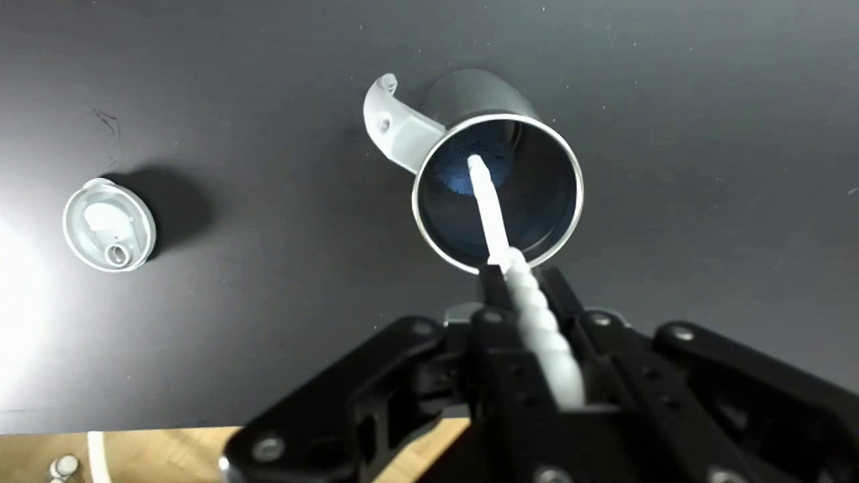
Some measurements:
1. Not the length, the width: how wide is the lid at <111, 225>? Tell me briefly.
The lid at <111, 225>: about 94 mm.
